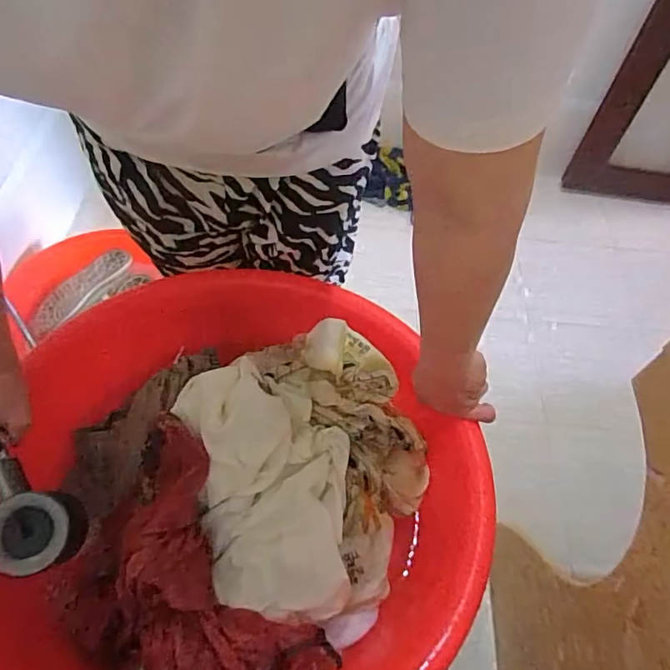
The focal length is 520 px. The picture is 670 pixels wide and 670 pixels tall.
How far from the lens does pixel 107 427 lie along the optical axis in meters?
0.62

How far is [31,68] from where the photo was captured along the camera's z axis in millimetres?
288

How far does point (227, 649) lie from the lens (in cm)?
50.4

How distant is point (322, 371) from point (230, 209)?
223 millimetres

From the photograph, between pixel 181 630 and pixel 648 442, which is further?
pixel 648 442

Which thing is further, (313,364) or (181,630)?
(313,364)

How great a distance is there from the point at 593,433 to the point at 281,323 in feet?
3.56

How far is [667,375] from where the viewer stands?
21.19 inches

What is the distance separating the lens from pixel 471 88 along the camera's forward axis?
25.6 centimetres

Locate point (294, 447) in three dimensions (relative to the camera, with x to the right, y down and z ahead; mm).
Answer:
(-44, 124, 573)

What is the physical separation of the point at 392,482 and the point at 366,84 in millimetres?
432

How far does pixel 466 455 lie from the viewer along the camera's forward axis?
560 mm

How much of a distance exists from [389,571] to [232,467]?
0.20m

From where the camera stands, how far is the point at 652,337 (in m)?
1.41

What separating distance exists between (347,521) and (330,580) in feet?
0.20

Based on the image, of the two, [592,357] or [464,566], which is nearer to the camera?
[464,566]

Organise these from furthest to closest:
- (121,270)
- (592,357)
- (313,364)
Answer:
(592,357) → (121,270) → (313,364)

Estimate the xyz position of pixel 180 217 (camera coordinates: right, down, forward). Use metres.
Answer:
(-0.189, -0.144, 0.638)

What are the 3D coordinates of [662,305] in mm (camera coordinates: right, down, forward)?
(910, -82, 1450)

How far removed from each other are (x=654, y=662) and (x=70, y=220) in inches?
63.61

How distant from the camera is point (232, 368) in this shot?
23.05 inches

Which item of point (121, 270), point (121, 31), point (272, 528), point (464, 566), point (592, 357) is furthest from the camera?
point (592, 357)

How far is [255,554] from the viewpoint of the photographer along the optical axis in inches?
21.01
